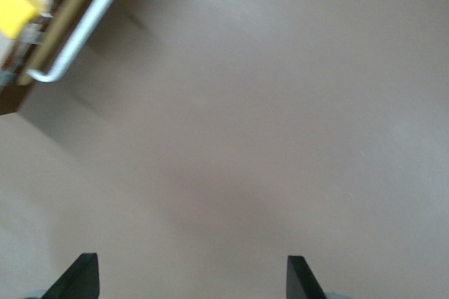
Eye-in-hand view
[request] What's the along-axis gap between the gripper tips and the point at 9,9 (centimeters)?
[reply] 24.8
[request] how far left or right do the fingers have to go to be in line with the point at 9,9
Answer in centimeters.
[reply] left 23.8
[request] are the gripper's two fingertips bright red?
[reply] no, they're black
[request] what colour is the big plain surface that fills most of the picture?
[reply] it's a dull greyish beige.
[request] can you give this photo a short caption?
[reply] gripper view of a mostly bare, blurry surface
